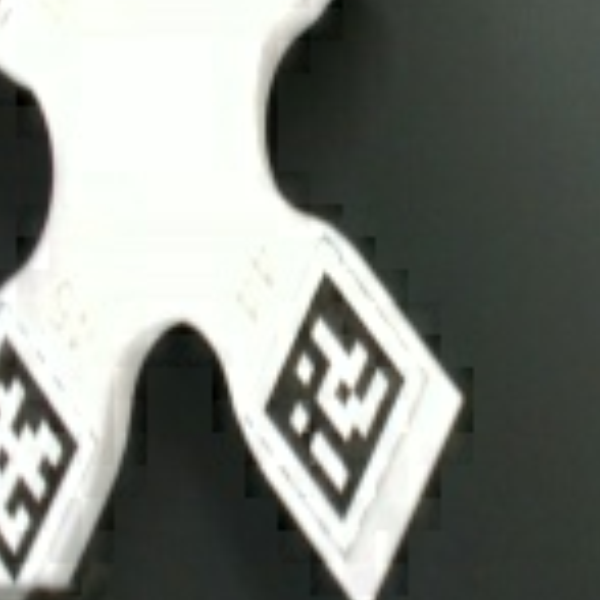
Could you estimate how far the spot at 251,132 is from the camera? 13.1cm
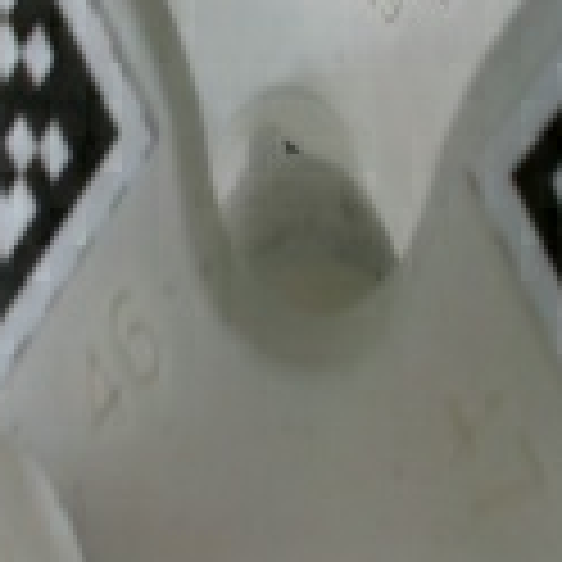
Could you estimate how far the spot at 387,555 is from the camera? 7.4cm
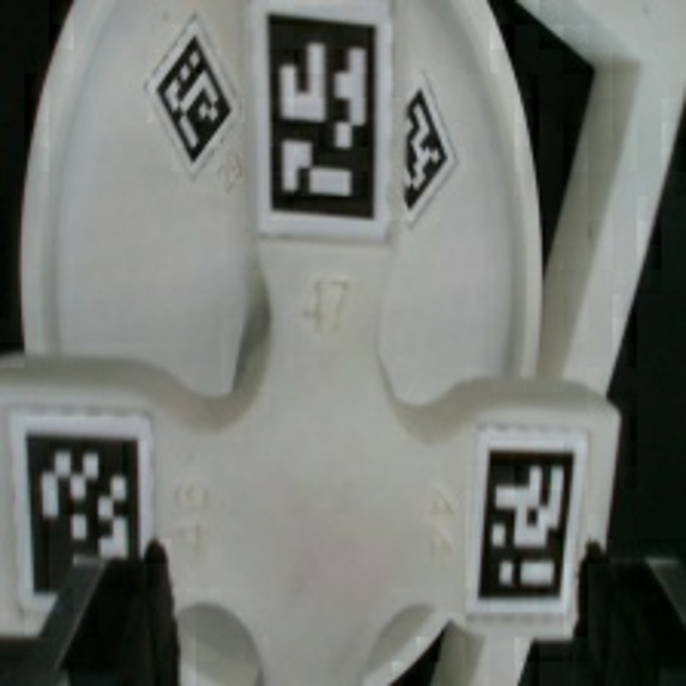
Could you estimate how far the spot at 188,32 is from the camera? 18.1cm
